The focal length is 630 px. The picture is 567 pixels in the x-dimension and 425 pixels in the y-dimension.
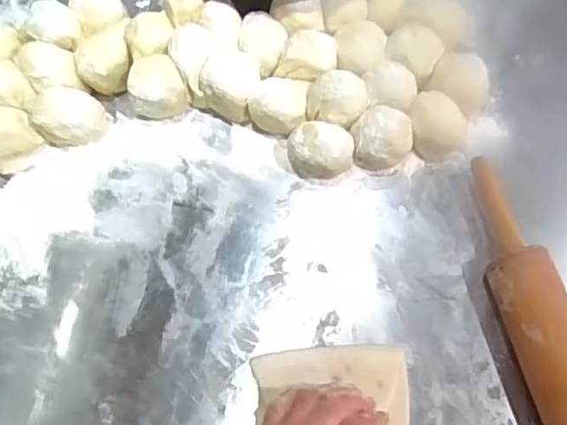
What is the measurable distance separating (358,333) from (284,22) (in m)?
0.292

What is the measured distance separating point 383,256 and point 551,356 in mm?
162

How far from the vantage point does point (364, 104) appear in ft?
1.833

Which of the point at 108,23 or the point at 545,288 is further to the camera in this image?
the point at 108,23

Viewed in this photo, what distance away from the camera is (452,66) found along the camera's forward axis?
0.565 m

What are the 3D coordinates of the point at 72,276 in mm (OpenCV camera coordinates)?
(-188, 57, 569)

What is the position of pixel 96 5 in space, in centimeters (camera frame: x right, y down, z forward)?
(-17.4, -19.4, 59.5)

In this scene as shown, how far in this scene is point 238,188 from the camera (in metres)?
0.580

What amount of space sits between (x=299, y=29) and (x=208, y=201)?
7.07 inches

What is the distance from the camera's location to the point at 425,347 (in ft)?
1.738

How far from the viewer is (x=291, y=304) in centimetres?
54.9

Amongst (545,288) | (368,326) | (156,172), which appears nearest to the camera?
(545,288)

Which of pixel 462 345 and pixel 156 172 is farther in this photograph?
pixel 156 172

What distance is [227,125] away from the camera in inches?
23.71

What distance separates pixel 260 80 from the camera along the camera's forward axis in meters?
0.576

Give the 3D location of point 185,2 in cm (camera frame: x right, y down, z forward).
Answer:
(-9.2, -19.7, 59.3)

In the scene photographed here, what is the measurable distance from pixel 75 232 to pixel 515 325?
1.278 ft

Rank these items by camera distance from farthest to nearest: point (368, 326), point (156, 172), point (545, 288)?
point (156, 172), point (368, 326), point (545, 288)

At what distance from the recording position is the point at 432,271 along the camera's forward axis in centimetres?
55.1

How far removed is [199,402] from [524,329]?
26.9 centimetres

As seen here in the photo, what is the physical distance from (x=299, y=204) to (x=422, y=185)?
11.6 cm

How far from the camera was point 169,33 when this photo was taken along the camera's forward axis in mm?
587
